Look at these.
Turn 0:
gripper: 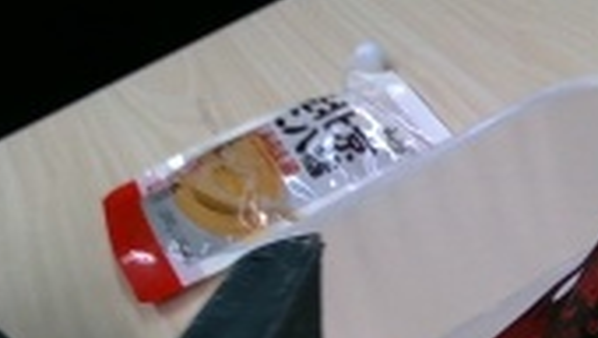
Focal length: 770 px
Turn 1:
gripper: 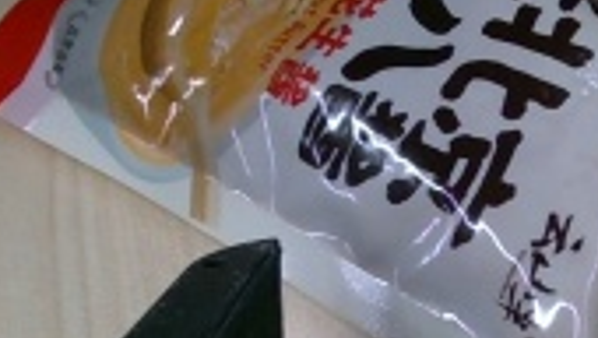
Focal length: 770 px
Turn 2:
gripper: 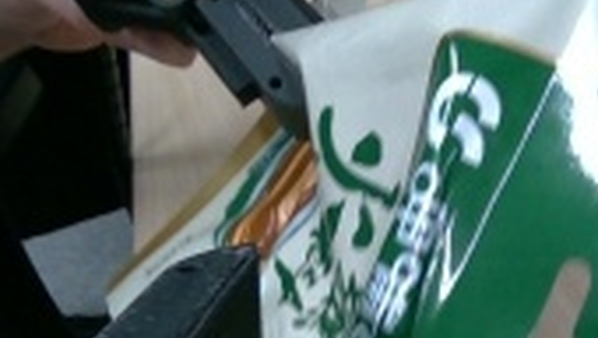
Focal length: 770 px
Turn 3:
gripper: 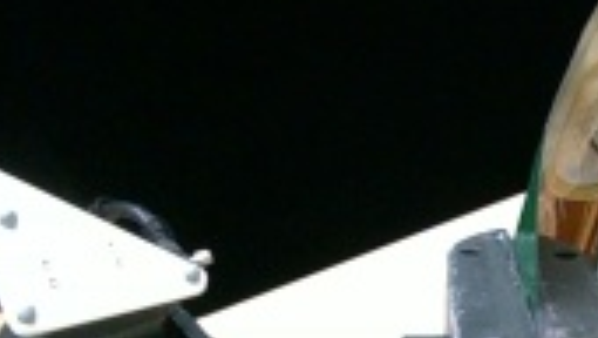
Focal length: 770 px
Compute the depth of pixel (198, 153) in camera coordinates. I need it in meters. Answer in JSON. {"value_m": 1.183}
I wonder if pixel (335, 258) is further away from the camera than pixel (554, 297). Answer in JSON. {"value": true}
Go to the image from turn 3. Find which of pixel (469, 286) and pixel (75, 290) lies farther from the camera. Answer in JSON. {"value": "pixel (75, 290)"}
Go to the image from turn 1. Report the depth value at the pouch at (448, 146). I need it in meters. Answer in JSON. {"value_m": 0.113}
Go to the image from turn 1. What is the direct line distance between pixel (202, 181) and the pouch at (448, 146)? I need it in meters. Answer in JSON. {"value_m": 0.050}
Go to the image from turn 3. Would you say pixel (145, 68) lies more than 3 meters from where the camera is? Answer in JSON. {"value": false}
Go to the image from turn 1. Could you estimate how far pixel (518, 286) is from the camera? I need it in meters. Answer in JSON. {"value_m": 0.106}
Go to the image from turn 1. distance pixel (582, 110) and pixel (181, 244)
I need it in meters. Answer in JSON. {"value_m": 0.075}
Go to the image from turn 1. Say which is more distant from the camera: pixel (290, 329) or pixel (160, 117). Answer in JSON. {"value": "pixel (160, 117)"}
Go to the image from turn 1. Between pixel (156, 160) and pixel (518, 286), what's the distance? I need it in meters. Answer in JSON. {"value_m": 0.074}
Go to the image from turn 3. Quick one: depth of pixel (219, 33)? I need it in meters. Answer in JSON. {"value_m": 1.142}
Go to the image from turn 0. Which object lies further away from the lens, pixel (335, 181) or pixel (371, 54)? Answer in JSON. {"value": "pixel (371, 54)"}
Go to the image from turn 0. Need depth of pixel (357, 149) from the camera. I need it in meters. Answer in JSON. {"value_m": 0.368}
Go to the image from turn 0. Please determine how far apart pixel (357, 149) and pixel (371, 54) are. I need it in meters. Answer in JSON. {"value_m": 0.074}
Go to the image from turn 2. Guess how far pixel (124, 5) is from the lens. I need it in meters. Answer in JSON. {"value_m": 0.203}
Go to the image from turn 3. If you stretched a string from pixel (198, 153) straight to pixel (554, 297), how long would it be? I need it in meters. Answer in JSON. {"value_m": 1.112}
